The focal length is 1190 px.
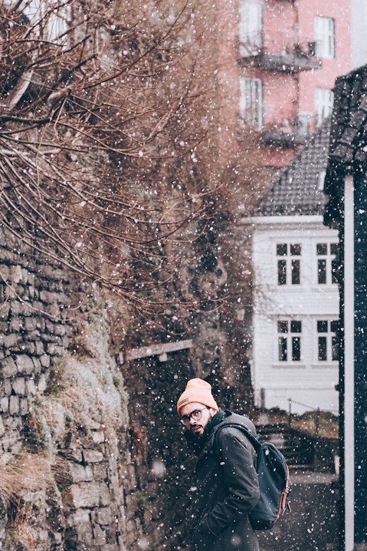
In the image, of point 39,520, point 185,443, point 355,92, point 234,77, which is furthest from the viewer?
point 234,77

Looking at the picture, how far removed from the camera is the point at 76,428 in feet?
44.3

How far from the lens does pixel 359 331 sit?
17.5m

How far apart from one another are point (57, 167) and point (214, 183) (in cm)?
1303

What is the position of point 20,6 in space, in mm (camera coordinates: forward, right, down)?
(11383, -1524, -2493)

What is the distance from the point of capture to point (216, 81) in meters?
26.1

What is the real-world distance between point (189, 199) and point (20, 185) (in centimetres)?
1176

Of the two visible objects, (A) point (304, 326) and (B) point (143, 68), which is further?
(A) point (304, 326)

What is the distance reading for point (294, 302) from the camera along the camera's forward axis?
36064mm

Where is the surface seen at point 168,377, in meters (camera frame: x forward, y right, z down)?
(23.91, -0.31, 2.05)

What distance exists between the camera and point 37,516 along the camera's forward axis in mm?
11048

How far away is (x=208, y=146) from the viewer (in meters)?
25.6

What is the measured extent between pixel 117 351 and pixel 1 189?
802 centimetres

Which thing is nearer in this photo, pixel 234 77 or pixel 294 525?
pixel 294 525

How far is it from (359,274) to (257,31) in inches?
999

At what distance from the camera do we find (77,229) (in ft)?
48.1

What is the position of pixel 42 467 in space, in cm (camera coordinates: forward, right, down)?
(1187, -143, 193)

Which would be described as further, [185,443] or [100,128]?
[185,443]

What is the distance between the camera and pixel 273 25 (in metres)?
42.8

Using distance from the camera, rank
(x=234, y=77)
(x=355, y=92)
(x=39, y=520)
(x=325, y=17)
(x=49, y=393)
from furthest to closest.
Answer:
(x=325, y=17)
(x=234, y=77)
(x=355, y=92)
(x=49, y=393)
(x=39, y=520)

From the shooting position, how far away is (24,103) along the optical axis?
524 inches

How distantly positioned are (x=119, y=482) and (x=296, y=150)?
24982mm

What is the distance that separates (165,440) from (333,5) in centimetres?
2793
